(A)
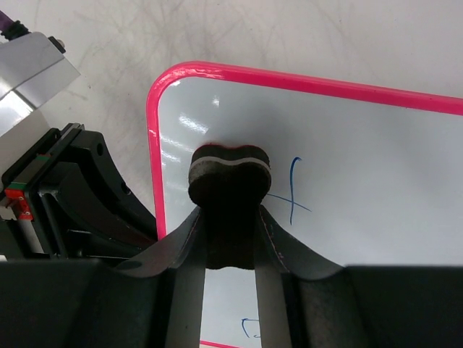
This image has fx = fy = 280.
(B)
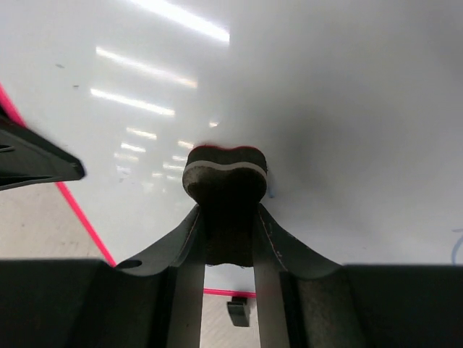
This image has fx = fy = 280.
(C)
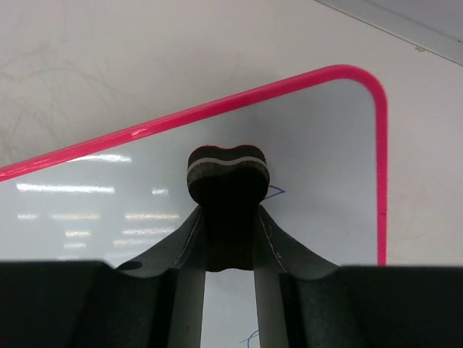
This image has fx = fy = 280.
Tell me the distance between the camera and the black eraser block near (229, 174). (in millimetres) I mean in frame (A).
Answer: About 127 mm.
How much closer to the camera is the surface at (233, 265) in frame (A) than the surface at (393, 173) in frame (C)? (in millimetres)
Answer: 138 mm.
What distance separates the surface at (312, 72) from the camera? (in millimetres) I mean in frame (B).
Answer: About 110 mm.
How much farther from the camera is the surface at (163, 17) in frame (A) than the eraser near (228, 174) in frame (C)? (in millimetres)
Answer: 181 mm.
